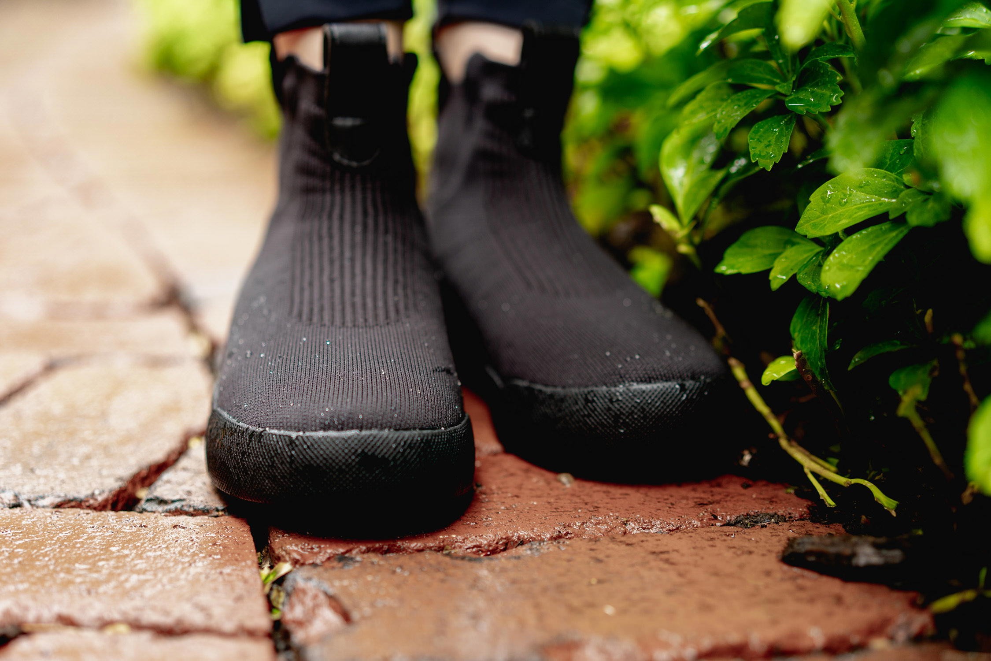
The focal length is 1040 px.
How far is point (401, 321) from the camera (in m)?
0.45
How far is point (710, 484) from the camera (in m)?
0.43
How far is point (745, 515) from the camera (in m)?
0.41
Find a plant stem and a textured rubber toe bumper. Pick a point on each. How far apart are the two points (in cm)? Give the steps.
Plant stem: at (802, 452), depth ≈ 41.3 cm
Textured rubber toe bumper: at (341, 465), depth ≈ 37.4 cm
Gap in the image plane ≈ 17.6 cm
Depth gap = 41.3 - 37.4 = 3.9 cm
Distance = √(gap in the image plane² + depth gap²) = √(17.6² + 3.9²) = 18.0 cm
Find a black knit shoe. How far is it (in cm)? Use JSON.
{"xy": [342, 313], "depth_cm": 44.4}
